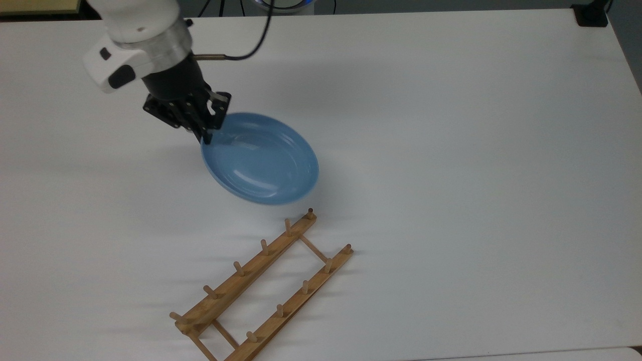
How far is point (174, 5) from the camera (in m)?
0.52
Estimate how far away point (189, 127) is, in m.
0.68
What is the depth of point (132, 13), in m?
0.48
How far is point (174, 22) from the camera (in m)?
0.52
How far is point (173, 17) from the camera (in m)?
0.52
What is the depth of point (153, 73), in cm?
56.0
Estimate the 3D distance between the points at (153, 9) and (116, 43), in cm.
6.5
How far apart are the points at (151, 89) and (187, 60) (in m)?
0.06
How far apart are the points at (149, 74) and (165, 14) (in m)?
0.09
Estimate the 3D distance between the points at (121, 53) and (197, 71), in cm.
10.3
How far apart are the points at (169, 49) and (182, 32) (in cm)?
2.7
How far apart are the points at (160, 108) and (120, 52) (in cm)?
15.0
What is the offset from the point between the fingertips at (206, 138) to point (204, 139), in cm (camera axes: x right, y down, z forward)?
0.1, 0.3, -1.7
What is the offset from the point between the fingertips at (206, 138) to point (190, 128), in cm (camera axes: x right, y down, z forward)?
-1.5, -1.2, -3.8
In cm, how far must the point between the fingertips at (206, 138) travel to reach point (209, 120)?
6.8
